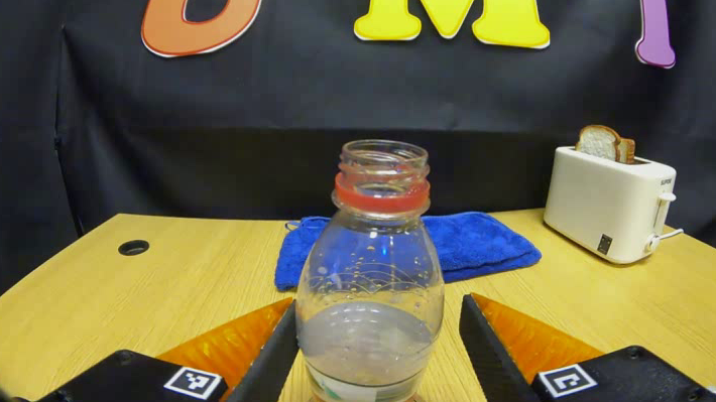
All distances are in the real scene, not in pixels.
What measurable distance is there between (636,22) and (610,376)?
735 mm

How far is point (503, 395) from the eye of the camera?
0.265 feet

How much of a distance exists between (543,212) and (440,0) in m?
0.470

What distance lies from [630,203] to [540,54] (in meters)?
0.314

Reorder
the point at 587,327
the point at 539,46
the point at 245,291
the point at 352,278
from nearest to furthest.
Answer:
the point at 352,278, the point at 587,327, the point at 245,291, the point at 539,46

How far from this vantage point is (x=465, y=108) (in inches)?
17.87

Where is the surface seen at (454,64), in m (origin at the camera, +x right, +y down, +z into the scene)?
(0.144, -0.234, 0.433)

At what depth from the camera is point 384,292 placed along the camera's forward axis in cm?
10.6

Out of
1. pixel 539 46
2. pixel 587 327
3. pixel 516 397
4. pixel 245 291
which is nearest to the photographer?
pixel 516 397

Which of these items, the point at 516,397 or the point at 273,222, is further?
the point at 273,222

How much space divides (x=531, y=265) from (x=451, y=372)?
0.228m

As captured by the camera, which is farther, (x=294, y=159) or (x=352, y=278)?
(x=294, y=159)

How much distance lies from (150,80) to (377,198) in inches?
22.55

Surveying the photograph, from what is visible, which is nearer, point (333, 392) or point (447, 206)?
point (333, 392)

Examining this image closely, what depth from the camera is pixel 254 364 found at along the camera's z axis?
0.313 ft

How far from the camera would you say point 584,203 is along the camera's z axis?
1.280 feet

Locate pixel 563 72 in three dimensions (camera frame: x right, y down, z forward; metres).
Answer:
(0.352, -0.248, 0.431)

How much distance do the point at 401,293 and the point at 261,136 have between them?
44.3 centimetres

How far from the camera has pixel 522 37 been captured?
41.4cm

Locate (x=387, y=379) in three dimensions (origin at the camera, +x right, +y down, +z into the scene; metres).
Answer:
(0.010, 0.083, 0.112)

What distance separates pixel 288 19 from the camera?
423 millimetres

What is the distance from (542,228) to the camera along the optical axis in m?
0.483

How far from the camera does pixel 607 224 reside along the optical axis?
0.344 m
